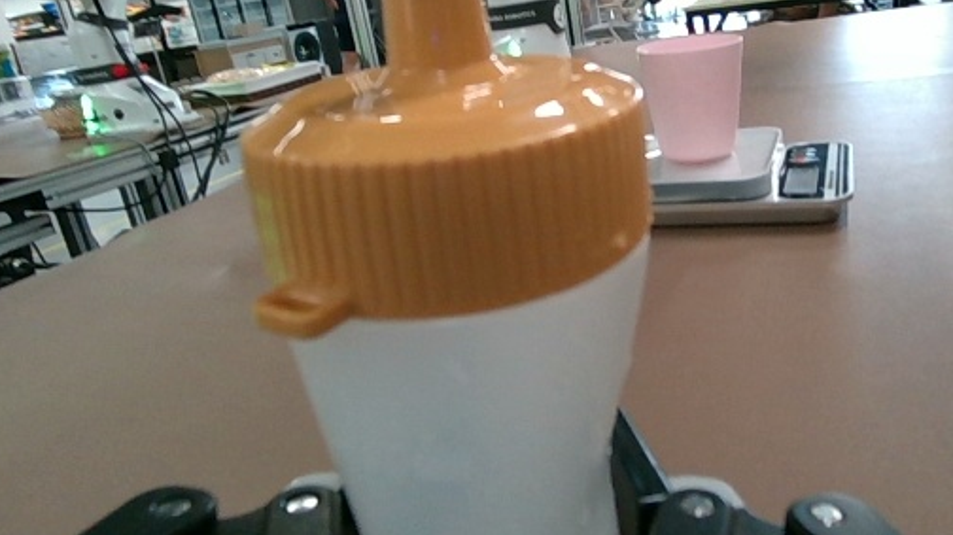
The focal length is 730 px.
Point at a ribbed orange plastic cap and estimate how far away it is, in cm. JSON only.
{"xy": [450, 182], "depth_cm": 8.5}
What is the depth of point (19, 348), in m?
0.482
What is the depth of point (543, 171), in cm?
8.9
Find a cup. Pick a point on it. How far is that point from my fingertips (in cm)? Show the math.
Where the fingertips would meet: pixel (531, 443), depth: about 16.4 cm
Cup: pixel (694, 70), depth: about 50.1 cm
Ahead = object depth - fingertip depth = 50.1 - 16.4 = 33.7 cm
Right of the fingertips: about 9.0 cm
Down from the fingertips: about -13.3 cm
Total distance = sqrt(ahead^2 + right^2 + down^2) = sqrt(33.7^2 + 9.0^2 + (-13.3)^2) = 37.3 cm
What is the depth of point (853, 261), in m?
0.425
